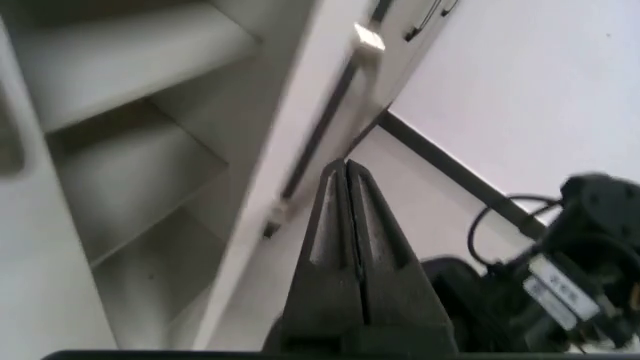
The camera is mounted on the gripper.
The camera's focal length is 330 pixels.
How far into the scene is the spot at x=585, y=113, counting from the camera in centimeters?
95.5
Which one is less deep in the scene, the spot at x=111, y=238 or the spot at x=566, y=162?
spot at x=111, y=238
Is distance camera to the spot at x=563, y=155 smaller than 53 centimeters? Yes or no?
no
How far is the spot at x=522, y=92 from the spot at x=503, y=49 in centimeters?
15.2
